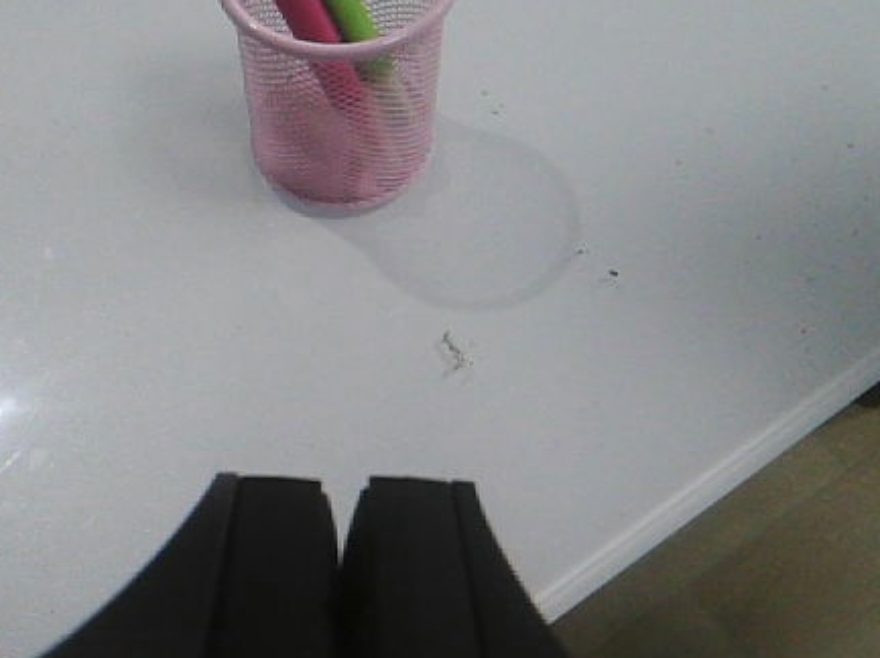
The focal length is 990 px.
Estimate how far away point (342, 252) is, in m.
0.41
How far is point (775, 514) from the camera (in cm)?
108.3
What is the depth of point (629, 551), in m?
0.35
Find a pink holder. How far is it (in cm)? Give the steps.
Location: (340, 114)
Opposite edges: (245, 68), (441, 24)
Span in pixels = sqrt((441 - 245)^2 + (68 - 24)^2) = 201 px
Real span: about 7.4 cm
Distance from the camera = focal length * real span / span in pixels = 990 * 7.4 / 201 = 36.4 cm
